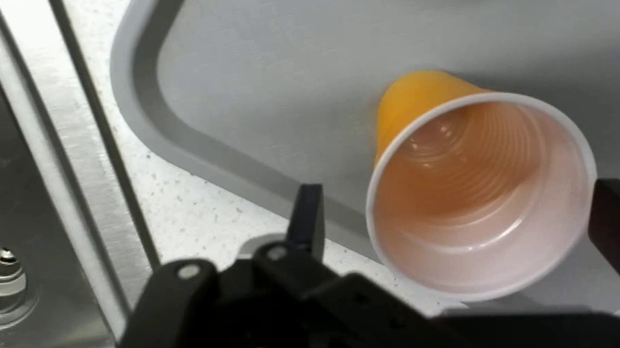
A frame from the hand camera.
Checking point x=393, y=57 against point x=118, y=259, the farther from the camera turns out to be point x=118, y=259.
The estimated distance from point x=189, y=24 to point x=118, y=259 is 159 mm.
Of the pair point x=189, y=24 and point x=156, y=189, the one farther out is point x=156, y=189.
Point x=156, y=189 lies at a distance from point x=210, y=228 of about 42 mm.
